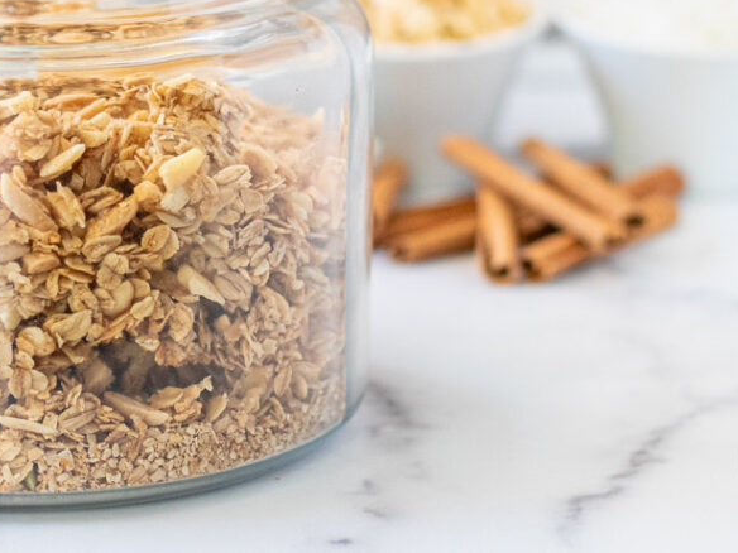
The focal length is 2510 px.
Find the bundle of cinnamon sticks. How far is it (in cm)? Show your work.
Location: (525, 211)
Opposite edges: (372, 216), (675, 206)
Size in the image = sqrt((675 - 372)^2 + (216 - 206)^2) = 303 px
True size ≈ 10.1 cm
Depth = focal length * true size / size in the image = 2510 * 10.1 / 303 = 83.7 cm
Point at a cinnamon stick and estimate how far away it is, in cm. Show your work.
Location: (533, 193)
Opposite edges: (444, 139), (618, 241)
Size in the image = sqrt((618 - 444)^2 + (241 - 139)^2) = 202 px
True size ≈ 6.8 cm
Depth = focal length * true size / size in the image = 2510 * 6.8 / 202 = 84.5 cm
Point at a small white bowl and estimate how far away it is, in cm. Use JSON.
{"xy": [699, 99], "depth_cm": 87.4}
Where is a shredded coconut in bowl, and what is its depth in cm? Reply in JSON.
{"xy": [693, 4], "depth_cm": 89.1}
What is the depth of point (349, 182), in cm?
68.1
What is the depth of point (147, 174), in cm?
63.1
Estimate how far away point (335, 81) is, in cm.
67.4
